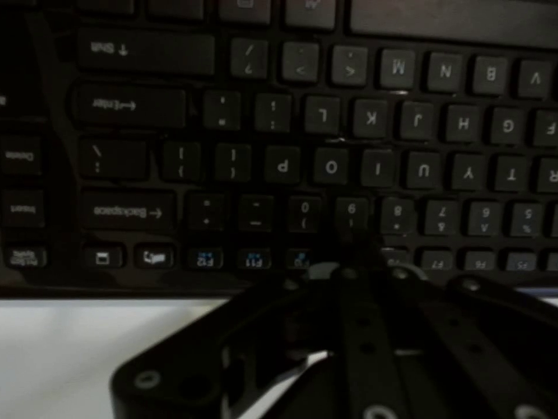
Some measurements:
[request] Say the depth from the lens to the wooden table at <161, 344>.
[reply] I don't see the wooden table anywhere in the frame.
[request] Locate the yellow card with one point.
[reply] I can't see the yellow card here.
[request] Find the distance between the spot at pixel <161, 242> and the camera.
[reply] 6.4 inches or so.
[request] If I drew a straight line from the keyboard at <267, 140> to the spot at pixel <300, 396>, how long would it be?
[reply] Best guess: 3.9 inches.
